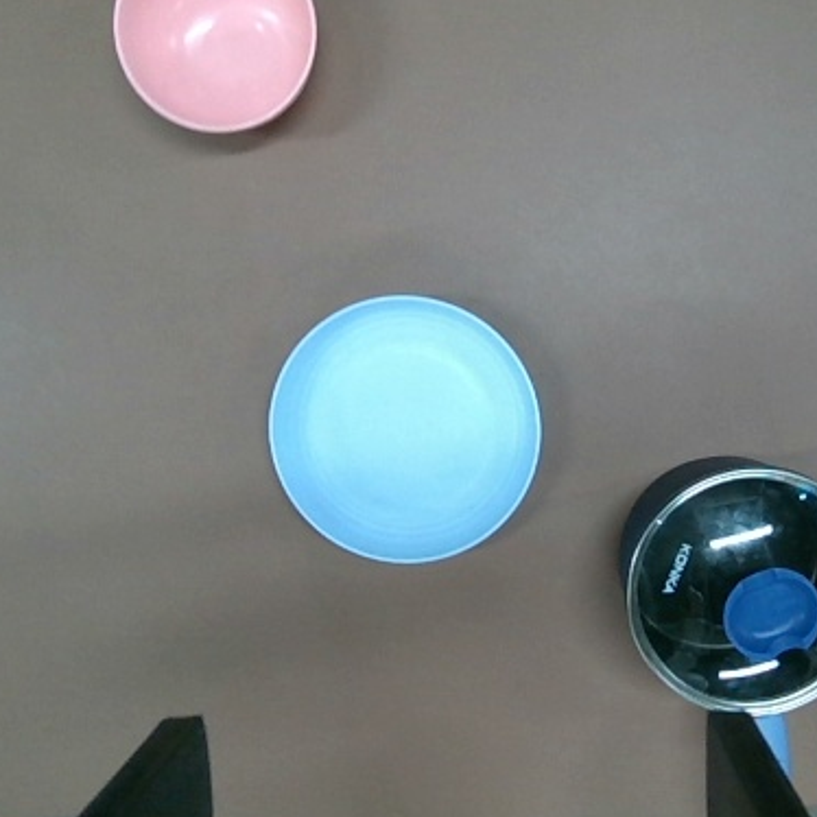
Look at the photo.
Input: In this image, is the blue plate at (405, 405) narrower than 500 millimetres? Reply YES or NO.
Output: YES
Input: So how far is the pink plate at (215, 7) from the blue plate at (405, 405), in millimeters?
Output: The 3D distance between the pink plate at (215, 7) and the blue plate at (405, 405) comes to 317 millimetres.
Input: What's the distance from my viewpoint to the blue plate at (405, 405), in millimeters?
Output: By my estimate, the blue plate at (405, 405) is 639 millimetres from the camera.
